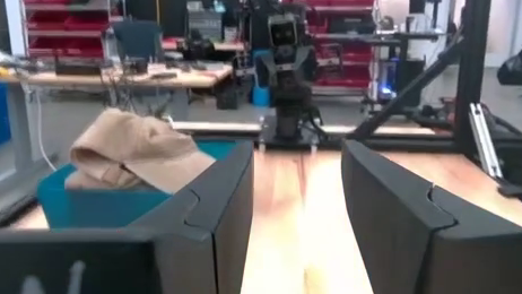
<question>Of the two sideways gaps around the brim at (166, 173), is the gap to the left border the larger one?</question>
<answer>no</answer>
<question>Pushing the brim leftward: does that bring it nearer the image centre?</question>
<answer>no</answer>
<question>Scanning this image left to right, as in English, would you reach the beige hat before or after the centre?</question>
<answer>before</answer>
<question>Suppose the image is mirrored so that its top and bottom trade places. Is the beige hat then on the left or right side?</question>
<answer>left</answer>
